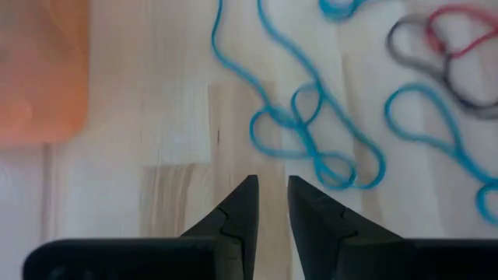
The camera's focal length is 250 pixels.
Pointing the fingers straight at the orange bin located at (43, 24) calls for a shift of 4.4 in to the left and 2.7 in up.
Depth-wise, along the approach, the orange bin lies in front of the fingers by 1.5 in.
